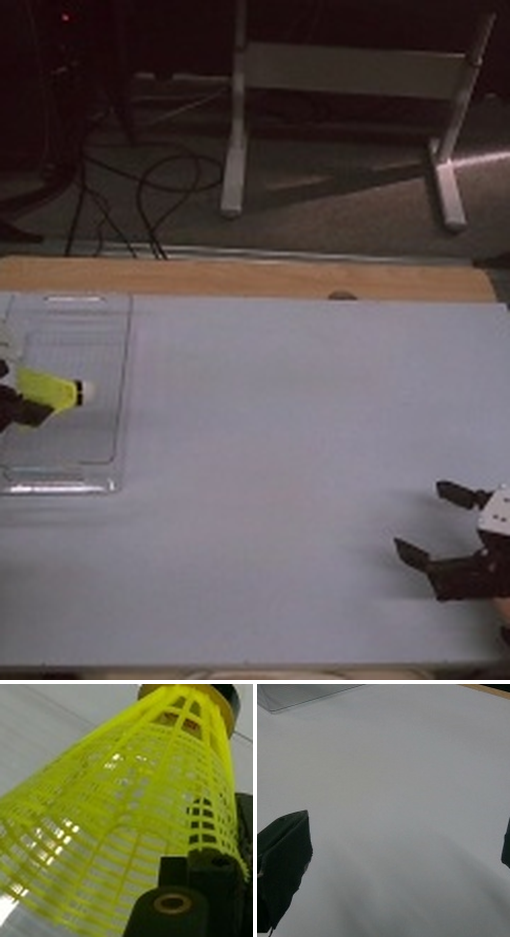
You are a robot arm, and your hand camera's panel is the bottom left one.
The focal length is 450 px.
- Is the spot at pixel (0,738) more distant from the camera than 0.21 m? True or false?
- true
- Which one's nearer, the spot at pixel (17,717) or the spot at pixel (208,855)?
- the spot at pixel (208,855)
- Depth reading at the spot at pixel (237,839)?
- around 0.096 m
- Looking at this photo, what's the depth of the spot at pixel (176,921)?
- around 0.069 m
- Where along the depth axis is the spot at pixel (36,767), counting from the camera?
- around 0.275 m
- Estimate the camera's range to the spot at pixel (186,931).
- around 0.067 m
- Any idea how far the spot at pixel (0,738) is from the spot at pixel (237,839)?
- around 0.218 m
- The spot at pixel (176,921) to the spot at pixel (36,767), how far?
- around 0.219 m
